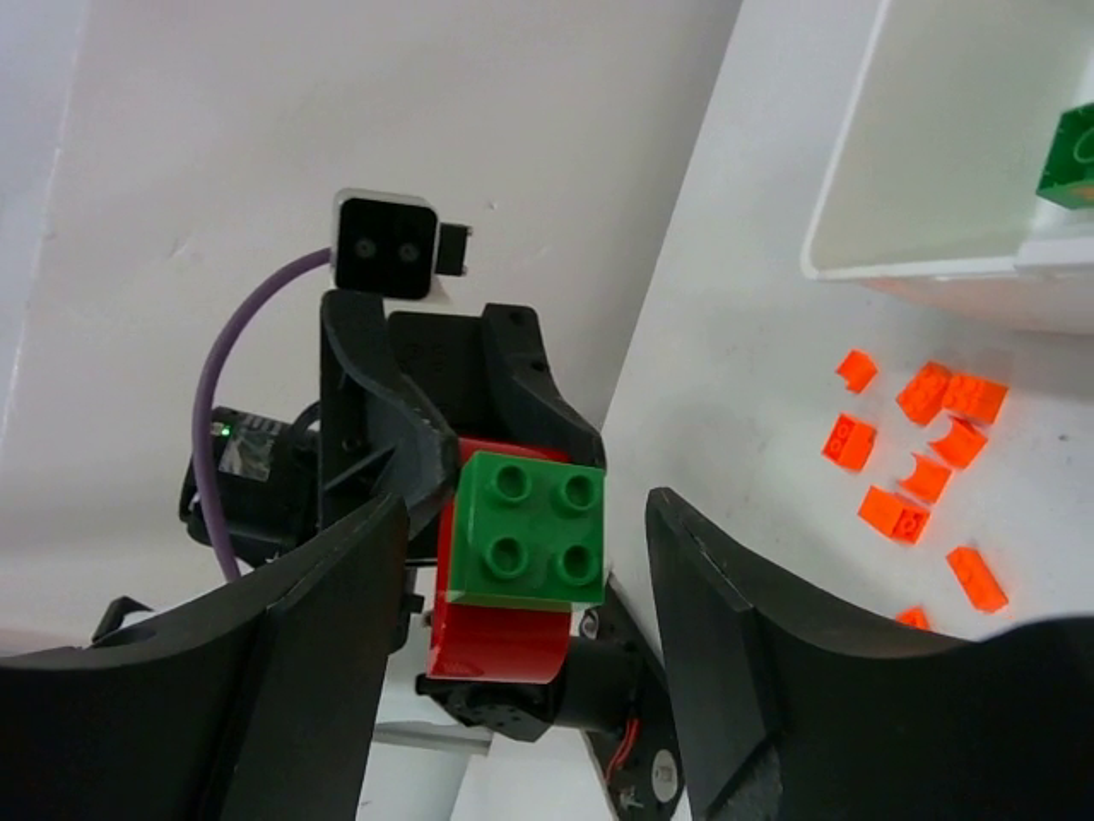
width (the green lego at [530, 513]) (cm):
3.4
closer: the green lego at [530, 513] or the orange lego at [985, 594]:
green lego
